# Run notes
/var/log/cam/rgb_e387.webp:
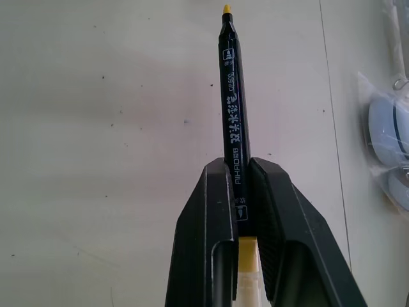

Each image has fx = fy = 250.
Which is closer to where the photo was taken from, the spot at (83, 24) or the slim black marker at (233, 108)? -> the slim black marker at (233, 108)
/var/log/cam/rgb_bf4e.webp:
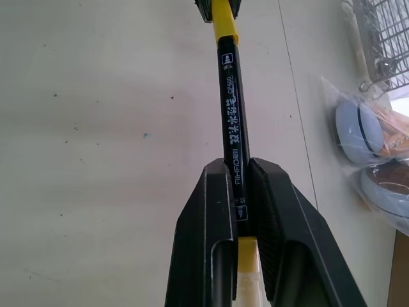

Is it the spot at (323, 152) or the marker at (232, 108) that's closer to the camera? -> the marker at (232, 108)
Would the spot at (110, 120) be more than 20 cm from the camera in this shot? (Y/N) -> N
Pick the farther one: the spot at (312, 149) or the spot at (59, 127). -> the spot at (312, 149)
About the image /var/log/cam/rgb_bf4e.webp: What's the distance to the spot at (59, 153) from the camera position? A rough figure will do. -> approx. 14 cm
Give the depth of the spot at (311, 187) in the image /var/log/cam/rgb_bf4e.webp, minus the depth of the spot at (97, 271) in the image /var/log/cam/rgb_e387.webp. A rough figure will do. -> 16 cm
